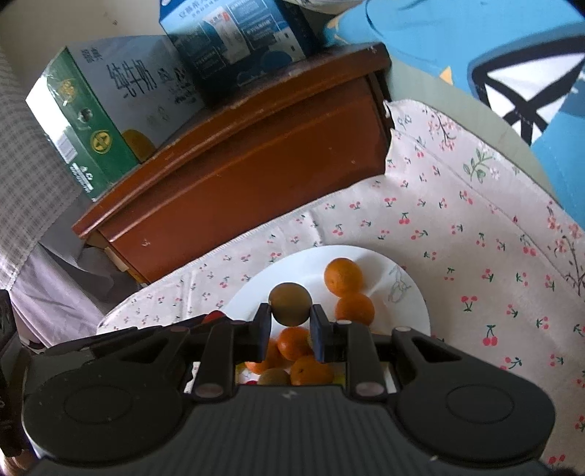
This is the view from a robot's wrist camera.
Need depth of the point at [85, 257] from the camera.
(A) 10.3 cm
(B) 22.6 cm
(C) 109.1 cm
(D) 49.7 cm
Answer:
(D) 49.7 cm
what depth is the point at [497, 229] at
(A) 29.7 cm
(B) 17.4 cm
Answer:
(B) 17.4 cm
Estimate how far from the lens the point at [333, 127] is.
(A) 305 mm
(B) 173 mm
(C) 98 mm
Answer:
(A) 305 mm
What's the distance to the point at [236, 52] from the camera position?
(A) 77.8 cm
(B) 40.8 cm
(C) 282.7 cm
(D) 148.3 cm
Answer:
(B) 40.8 cm
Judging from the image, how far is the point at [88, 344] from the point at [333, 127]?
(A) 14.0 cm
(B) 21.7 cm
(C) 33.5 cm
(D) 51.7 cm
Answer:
(C) 33.5 cm
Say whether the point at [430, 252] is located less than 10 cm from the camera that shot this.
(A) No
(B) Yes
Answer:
(A) No
